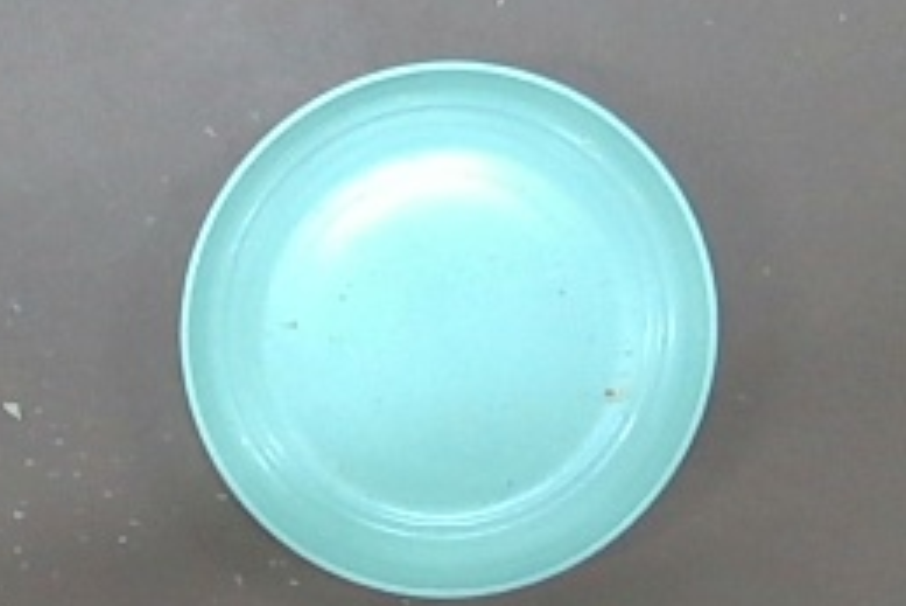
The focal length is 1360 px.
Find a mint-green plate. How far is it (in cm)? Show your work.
Position in the image: (449, 310)
Endpoints: (449, 64), (449, 597)
Apparent size = 597 - 64 = 533 px
True size ≈ 20.0 cm
Distance = focal length · true size / apparent size = 1360 · 20.0 / 533 = 51.0 cm
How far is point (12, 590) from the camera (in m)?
0.54
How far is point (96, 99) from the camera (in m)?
0.51
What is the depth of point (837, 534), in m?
0.54
